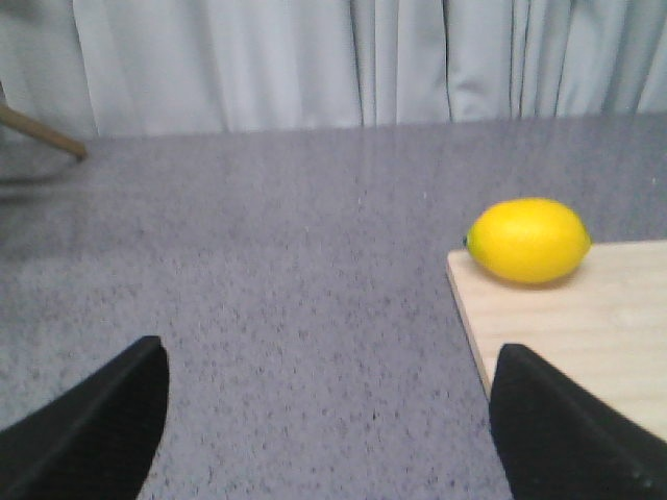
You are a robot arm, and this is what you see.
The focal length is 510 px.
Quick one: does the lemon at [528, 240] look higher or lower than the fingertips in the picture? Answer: higher
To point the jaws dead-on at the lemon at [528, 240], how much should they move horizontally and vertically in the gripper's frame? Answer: 143 mm right / 65 mm down
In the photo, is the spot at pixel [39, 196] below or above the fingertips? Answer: above
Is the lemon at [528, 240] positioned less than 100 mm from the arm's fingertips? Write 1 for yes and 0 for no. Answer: 0
